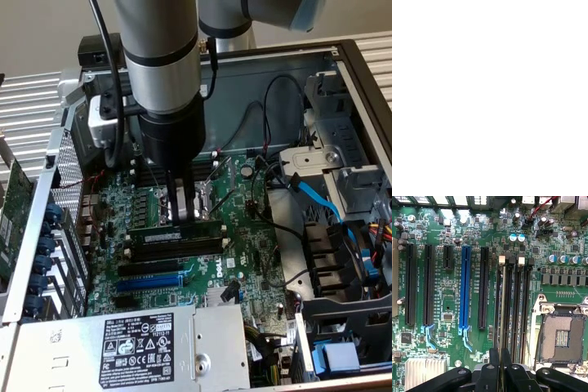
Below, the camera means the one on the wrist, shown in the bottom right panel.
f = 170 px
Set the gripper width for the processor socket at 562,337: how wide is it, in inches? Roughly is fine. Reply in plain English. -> From the image, the width of the processor socket at 562,337 is estimated at 2 inches.
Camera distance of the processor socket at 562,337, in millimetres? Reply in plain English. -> The camera sees the processor socket at 562,337 at a depth of 201 millimetres.
